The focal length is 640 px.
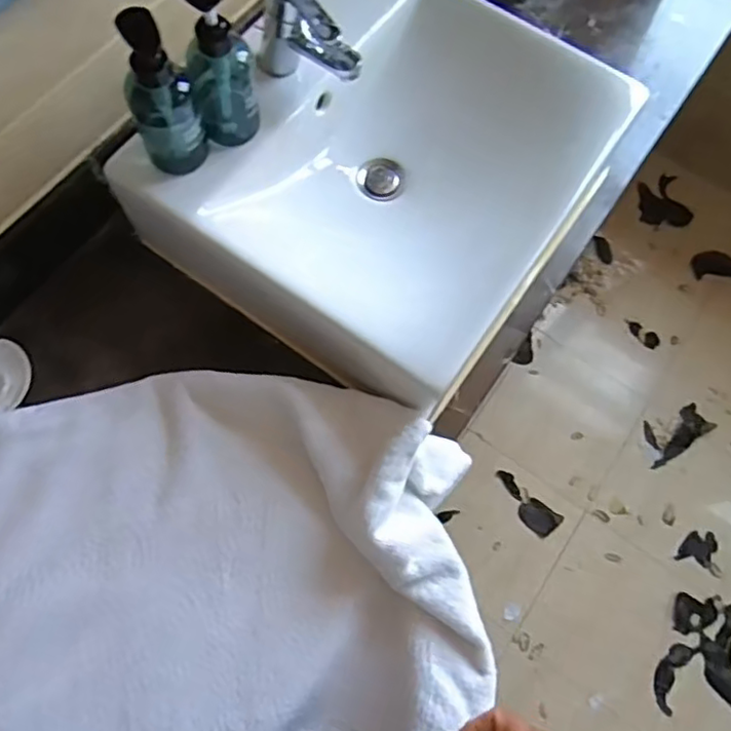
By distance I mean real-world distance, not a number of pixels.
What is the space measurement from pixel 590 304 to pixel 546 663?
32.17 inches

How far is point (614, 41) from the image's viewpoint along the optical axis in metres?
0.989

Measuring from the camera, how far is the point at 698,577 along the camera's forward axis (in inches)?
53.23

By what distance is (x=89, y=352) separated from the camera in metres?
0.788

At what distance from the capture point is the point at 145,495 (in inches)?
27.59

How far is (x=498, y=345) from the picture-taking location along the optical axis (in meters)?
0.785

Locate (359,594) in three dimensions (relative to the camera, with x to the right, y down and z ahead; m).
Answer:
(-0.006, 0.231, 0.659)

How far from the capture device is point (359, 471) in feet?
2.157

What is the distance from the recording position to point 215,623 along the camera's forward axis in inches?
25.94

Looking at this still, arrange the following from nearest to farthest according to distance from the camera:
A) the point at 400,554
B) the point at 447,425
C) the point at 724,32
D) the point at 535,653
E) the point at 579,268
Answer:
the point at 400,554
the point at 447,425
the point at 724,32
the point at 535,653
the point at 579,268

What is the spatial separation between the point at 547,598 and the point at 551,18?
42.70 inches

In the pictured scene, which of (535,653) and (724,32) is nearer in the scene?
(724,32)

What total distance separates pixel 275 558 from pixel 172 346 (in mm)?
294

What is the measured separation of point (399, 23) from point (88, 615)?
30.75 inches

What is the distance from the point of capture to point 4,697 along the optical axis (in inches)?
24.91

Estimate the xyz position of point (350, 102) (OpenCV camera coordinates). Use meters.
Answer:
(-0.019, -0.340, 0.818)

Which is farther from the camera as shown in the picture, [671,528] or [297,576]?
[671,528]

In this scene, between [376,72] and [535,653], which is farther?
[535,653]

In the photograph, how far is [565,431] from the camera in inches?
57.87

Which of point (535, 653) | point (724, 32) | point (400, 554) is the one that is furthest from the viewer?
point (535, 653)

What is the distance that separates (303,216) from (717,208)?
4.527 ft

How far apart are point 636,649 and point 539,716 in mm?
236

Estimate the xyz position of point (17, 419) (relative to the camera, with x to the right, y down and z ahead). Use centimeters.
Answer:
(-38.2, 5.9, 71.2)
